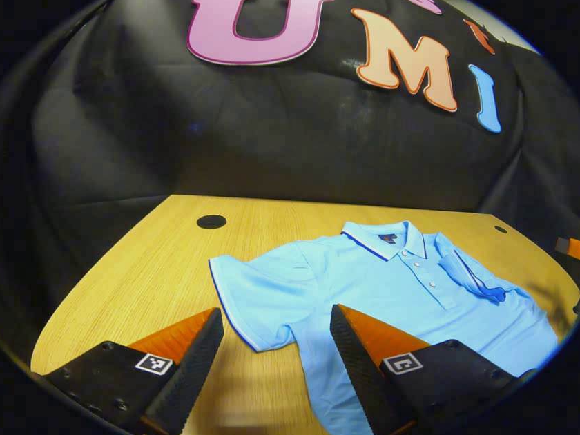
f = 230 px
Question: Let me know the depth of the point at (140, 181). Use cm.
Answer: 45.2 cm.

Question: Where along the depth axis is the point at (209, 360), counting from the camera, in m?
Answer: 0.097 m.

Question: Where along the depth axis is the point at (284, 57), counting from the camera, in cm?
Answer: 34.8 cm.

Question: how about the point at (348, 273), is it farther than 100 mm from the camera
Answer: Yes.

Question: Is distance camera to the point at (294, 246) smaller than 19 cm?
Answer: No.

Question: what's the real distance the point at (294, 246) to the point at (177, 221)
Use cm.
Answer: 23.1 cm.

